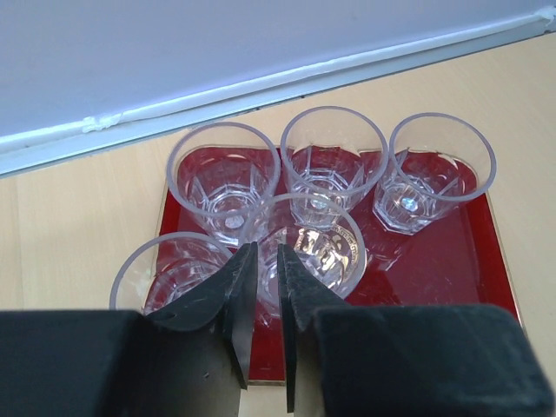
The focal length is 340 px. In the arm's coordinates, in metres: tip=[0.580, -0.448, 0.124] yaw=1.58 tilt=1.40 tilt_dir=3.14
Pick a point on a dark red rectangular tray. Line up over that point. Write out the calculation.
Dark red rectangular tray: pixel (450, 264)
Spot straight below the gripper: (264, 303)
Error right in the image ≈ 0.132 m
Error up in the image ≈ 0.028 m
Image right, in the arm's axes = (cos(yaw), sin(yaw)) = (cos(1.58), sin(1.58)) = (-0.009, 1.000)
Image up, in the arm's axes = (-sin(yaw), cos(yaw)) = (-1.000, -0.009)
Move = error right × image right + error up × image up = 0.132 × (-0.009, 1.000) + 0.028 × (-1.000, -0.009) = (-0.029, 0.132) m
Target = tip + move = (0.580, -0.448) + (-0.029, 0.132) = (0.551, -0.316) m
Distance to move = √((-0.029)² + 0.132²) = 0.135 m
Lined up already (within 0.02 m)? 0.135 ≥ 0.02, so no
